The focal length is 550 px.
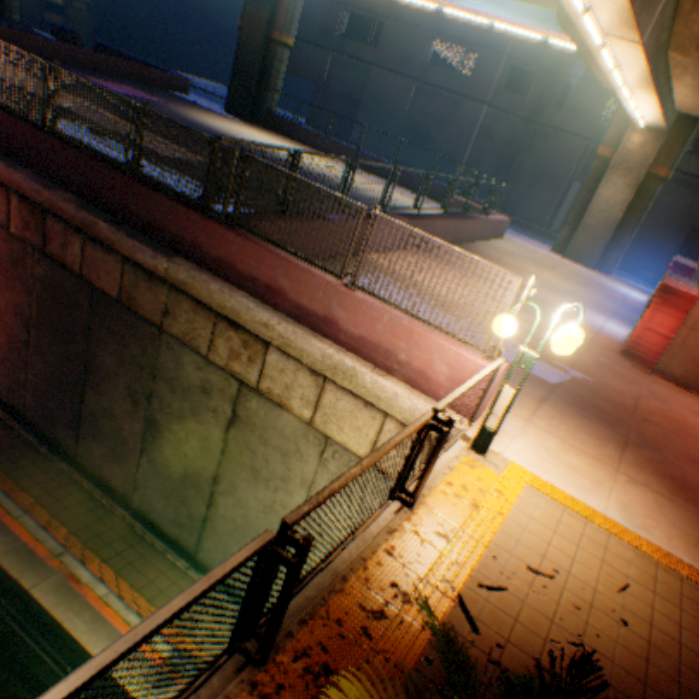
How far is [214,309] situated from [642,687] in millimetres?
7906

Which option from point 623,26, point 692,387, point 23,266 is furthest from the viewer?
point 692,387

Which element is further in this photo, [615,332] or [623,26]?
[615,332]

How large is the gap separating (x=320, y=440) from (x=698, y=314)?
9.86 metres

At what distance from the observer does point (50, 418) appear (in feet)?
43.9

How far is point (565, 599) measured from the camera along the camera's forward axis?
5.26 meters

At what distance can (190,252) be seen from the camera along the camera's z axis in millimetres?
10152

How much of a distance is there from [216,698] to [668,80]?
20362mm

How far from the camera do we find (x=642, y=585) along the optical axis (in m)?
5.85

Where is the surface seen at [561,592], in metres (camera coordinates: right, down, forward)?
(2.13, 2.46, 5.33)

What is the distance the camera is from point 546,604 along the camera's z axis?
511 centimetres

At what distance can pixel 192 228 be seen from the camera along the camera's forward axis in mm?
10015

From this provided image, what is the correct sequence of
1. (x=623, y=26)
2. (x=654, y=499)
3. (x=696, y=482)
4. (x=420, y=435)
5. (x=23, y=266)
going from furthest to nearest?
(x=23, y=266)
(x=623, y=26)
(x=696, y=482)
(x=654, y=499)
(x=420, y=435)

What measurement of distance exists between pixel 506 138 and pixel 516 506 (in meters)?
38.5

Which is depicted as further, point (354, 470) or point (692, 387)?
point (692, 387)

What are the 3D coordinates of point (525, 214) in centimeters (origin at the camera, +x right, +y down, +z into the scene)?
(1194, -892, 3838)

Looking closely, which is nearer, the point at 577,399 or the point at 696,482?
the point at 696,482

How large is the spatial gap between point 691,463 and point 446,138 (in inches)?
1377

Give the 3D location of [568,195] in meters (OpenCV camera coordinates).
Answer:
(14.61, -10.02, 37.81)

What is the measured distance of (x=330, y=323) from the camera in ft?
29.2

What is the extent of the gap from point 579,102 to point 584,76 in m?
1.41

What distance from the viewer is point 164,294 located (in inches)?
410

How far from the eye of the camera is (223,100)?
47.3 meters
